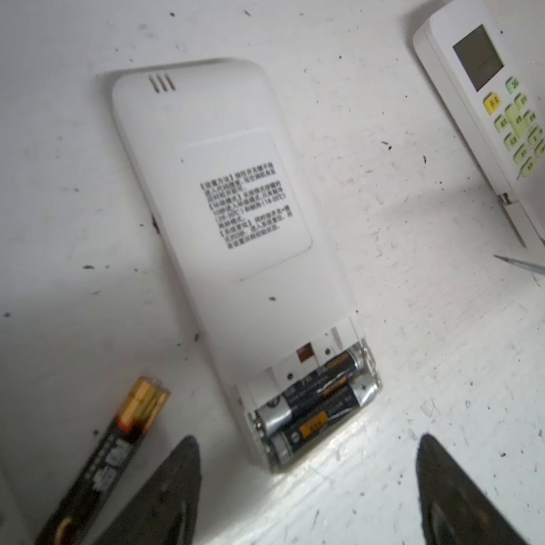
Q1. Would light from a torch held at the white remote control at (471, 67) have to travel left or right across the picture to reach the battery at (356, 393)?
A1. left

Q2. Consider two statements: the white remote control is to the right of the battery at (356, 393), and the white remote control is to the left of the battery at (356, 393). Which statement holds, the first claim or the second claim?
A2. the first claim

